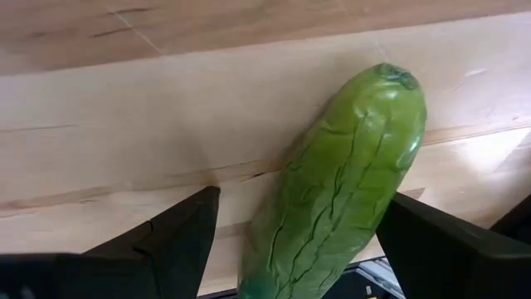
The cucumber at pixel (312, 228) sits 2.2 cm from the gripper's fingertips.
